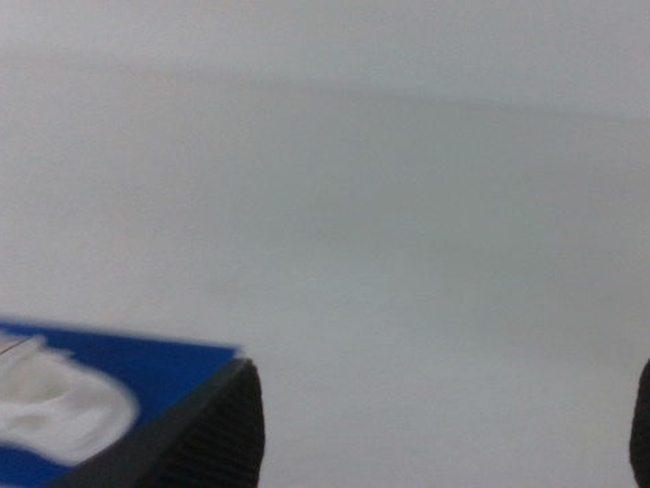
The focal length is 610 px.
[INFO] the shoe at (57, 408) camera range: 336 mm
[INFO] pre-approach gripper alignment for the shoe at (57, 408): 202 mm to the left, 130 mm down
